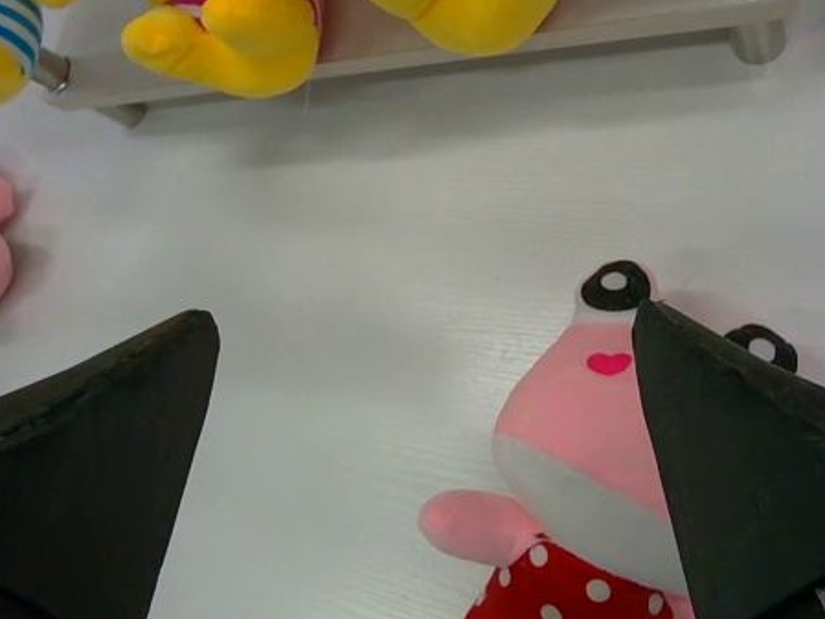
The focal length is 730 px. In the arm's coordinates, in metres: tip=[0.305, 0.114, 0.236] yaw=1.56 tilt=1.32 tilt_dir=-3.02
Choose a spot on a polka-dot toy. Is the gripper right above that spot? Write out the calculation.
Polka-dot toy: at (552, 608)
Where the gripper would land: (604, 409)
Gap right in the picture ≈ -0.031 m
Gap up in the picture ≈ -0.063 m
Picture right, in the arm's axes = (cos(yaw), sin(yaw)) = (cos(1.56), sin(1.56)) = (0.011, 1.000)
Picture up, in the arm's axes = (-sin(yaw), cos(yaw)) = (-1.000, 0.011)
Move = gap right · picture right + gap up · picture up = -0.031 · (0.011, 1.000) + (-0.063) · (-1.000, 0.011) = (0.063, -0.032) m
Target = tip + move = (0.305, 0.114) + (0.063, -0.032) = (0.368, 0.082) m
Distance to move = √(0.063² + (-0.032)²) = 0.071 m
Lined up (within 0.02 m)? 0.071 ≥ 0.02, so no
